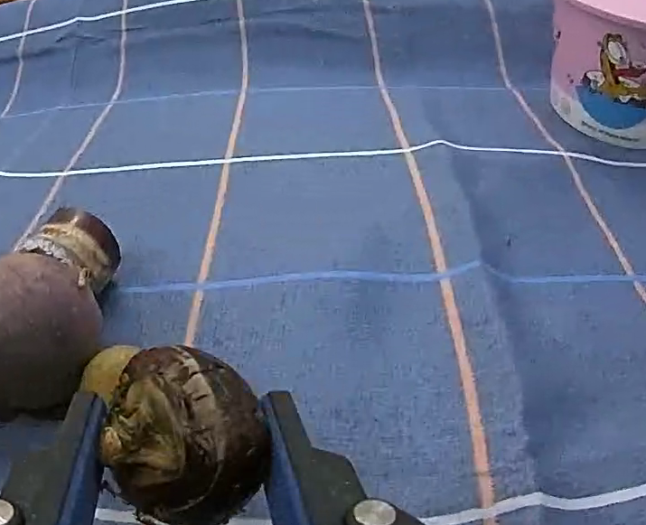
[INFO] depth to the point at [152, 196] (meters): 0.250
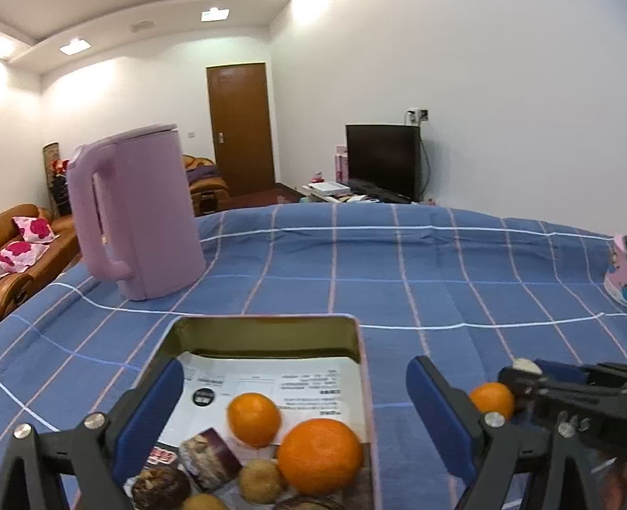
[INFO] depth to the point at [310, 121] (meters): 3.004
